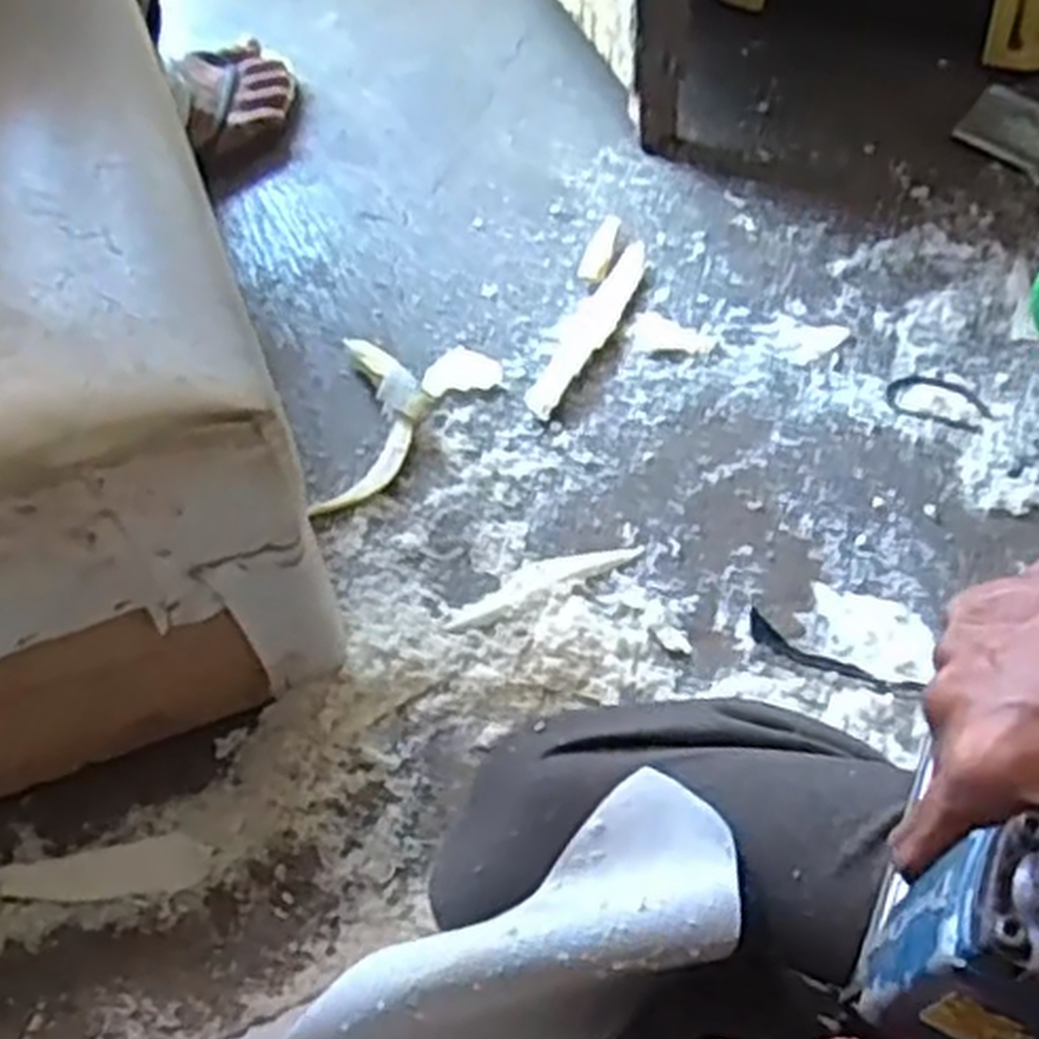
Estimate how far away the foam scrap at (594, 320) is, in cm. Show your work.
Edge pixels: (645, 251), (527, 408)
Actual span ≈ 15.9 cm
Span in pixels = √((645 − 527)² + (408 − 251)²) = 196 px
Focal length ≈ 1190 px
Distance = focal length × actual span / span in pixels = 1190 × 15.9 / 196 = 96.5 cm
